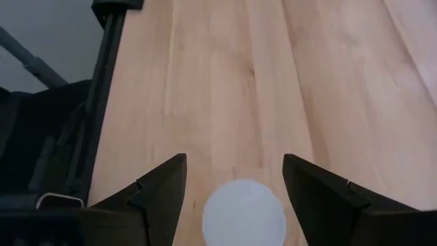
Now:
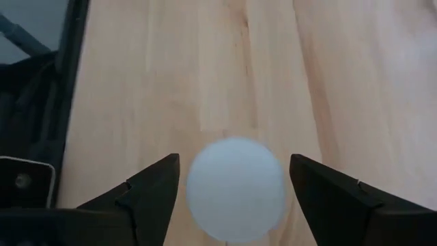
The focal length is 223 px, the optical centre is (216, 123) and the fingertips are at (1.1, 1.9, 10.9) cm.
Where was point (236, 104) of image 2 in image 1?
[244, 145]
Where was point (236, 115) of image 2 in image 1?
[244, 155]
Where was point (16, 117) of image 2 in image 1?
[57, 157]
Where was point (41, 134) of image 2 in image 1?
[69, 171]
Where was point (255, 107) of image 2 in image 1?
[261, 148]
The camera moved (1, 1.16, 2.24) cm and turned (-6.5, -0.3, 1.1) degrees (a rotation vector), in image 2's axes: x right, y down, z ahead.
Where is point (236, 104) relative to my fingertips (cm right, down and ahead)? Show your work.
In image 1: (244, 145)
Lens distortion: small
With the camera's turn undone = (244, 145) rotated by (6.5, 0.3, -1.1) degrees = (245, 119)
Parallax in y = 119 - 104 = 15 px
Pixels from centre = 119 - 123 = -4 px
Depth = (focal length * move down - pixels from centre * move ahead) / parallax = (223 * 1.16 - (-4) * 2.24) / 15 = (258.68 - (-8.96)) / 15 = 267.64 / 15 = 17.8 cm
Right of the camera = (x - centre x) * depth / focal length = (236 - 216) * 17.8 / 223 = 1.6 cm
Down from the camera = (y - centre y) * depth / focal length = (104 - 123) * 17.8 / 223 = -1.5 cm
From the fingertips = (right, down, depth) - fingertips = (1.6, -1.5, 17.8) - (1.1, 1.9, 10.9) = (0.5, -3.4, 6.9) cm
Is that point where the fingertips would close? no
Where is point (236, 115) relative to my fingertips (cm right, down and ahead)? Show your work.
In image 1: (244, 155)
Lens distortion: small
With the camera's turn undone = (244, 155) rotated by (6.5, 0.3, -1.1) degrees = (245, 129)
Parallax in y = 129 - 115 = 14 px
Pixels from centre = 129 - 123 = 6 px
Depth = (focal length * move down - pixels from centre * move ahead) / parallax = (223 * 1.16 - 6 * 2.24) / 14 = (258.68 - 13.44) / 14 = 245.24 / 14 = 17.5 cm
Right of the camera = (x - centre x) * depth / focal length = (236 - 216) * 17.5 / 223 = 1.6 cm
Down from the camera = (y - centre y) * depth / focal length = (115 - 123) * 17.5 / 223 = -0.6 cm
From the fingertips = (right, down, depth) - fingertips = (1.6, -0.6, 17.5) - (1.1, 1.9, 10.9) = (0.5, -2.5, 6.6) cm
Is that point where the fingertips would close? no
